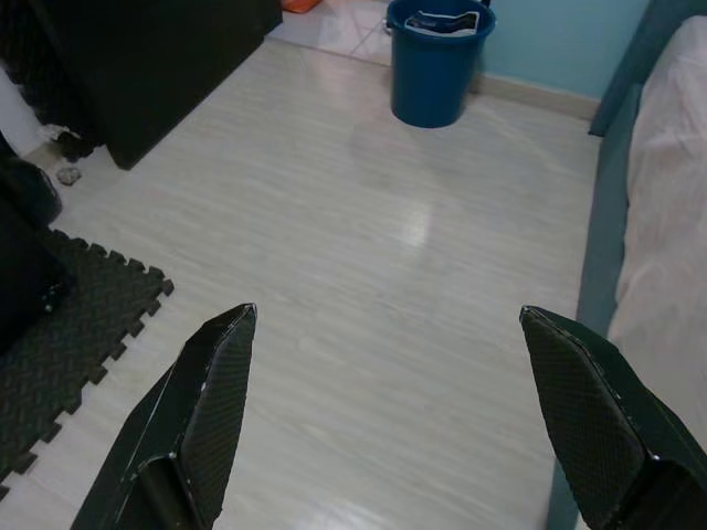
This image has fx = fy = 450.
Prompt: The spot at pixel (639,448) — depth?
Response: approx. 6.7 cm

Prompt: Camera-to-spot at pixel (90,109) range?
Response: approx. 103.2 cm

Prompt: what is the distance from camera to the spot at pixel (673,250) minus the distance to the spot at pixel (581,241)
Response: approx. -41.8 cm

